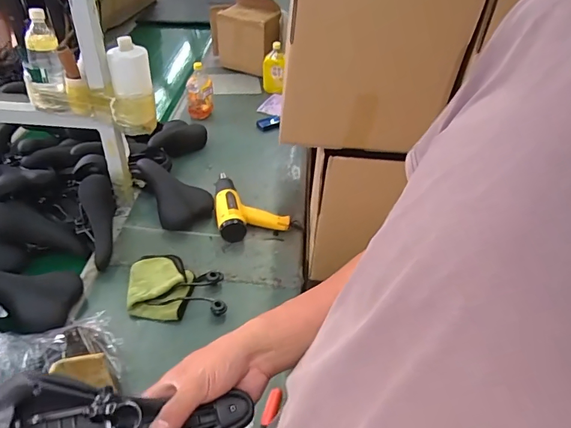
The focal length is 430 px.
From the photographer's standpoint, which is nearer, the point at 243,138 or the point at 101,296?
the point at 101,296

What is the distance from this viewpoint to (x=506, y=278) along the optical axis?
0.667ft

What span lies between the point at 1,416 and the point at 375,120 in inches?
28.87

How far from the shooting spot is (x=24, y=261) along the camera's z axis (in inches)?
39.02

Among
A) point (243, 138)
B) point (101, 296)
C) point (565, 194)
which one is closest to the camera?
point (565, 194)

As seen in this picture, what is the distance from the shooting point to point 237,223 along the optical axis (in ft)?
3.592

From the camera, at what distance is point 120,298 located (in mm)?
977

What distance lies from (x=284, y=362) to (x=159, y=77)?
7.165ft

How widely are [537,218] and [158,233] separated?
1.030m

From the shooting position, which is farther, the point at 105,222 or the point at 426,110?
the point at 105,222

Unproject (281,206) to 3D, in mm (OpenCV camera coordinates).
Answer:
(-14, -23, 1268)

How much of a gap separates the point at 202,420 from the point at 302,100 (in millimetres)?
582

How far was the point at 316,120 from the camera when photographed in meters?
0.834

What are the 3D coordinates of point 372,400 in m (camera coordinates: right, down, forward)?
(0.050, 0.108, 0.256)

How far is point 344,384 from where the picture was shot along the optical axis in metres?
0.288

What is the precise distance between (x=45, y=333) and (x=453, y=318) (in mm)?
824

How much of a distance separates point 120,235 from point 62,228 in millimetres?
147

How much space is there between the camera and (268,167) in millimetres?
1377

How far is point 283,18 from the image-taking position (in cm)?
179.1

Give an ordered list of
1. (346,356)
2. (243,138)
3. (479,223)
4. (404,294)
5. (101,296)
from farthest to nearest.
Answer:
(243,138), (101,296), (346,356), (404,294), (479,223)

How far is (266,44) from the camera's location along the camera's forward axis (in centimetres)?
172.0

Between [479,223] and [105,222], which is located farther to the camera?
[105,222]

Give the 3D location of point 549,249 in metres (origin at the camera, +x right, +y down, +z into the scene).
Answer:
(0.109, 0.015, 0.191)
